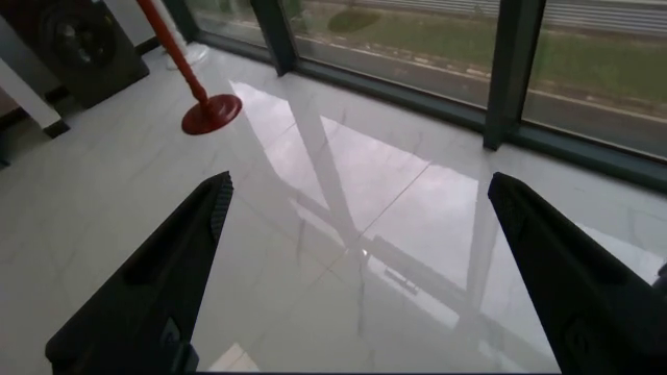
> camera to the spot at (254,33) distance pls
a: 2.4 metres
b: 4.3 metres
a
> Is the spot at (291,173) less than 0.8 metres from the camera?
a: Yes
b: No
b
> Can you tell how far the spot at (398,108) is from the camera?
a: 1.7 metres
b: 1.0 metres
a
> Of the spot at (574,201) and the spot at (99,109), which sits deeper in the scene?
a: the spot at (574,201)
b: the spot at (99,109)
b
> Can you tell how far the spot at (411,225) is from the camera?
a: 1.2 metres
b: 0.7 metres
c: 0.4 metres
a
> How far does the spot at (549,76) lie from the point of view of this shot?
a: 4.9 metres
b: 9.9 metres
c: 2.4 metres
d: 1.2 metres
d
> Can you estimate how far the spot at (398,108) is from the spot at (549,76)?
a: 0.4 metres
b: 1.1 metres
c: 0.2 metres
d: 0.7 metres
d
